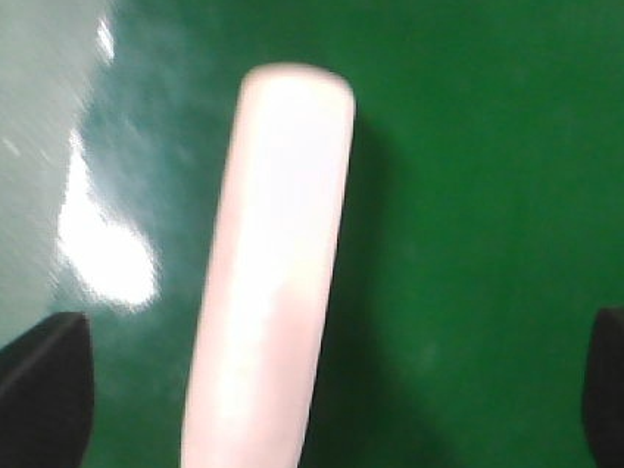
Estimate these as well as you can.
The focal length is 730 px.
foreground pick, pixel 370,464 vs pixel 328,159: pixel 328,159
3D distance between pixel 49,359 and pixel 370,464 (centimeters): 20.0
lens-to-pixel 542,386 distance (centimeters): 28.1
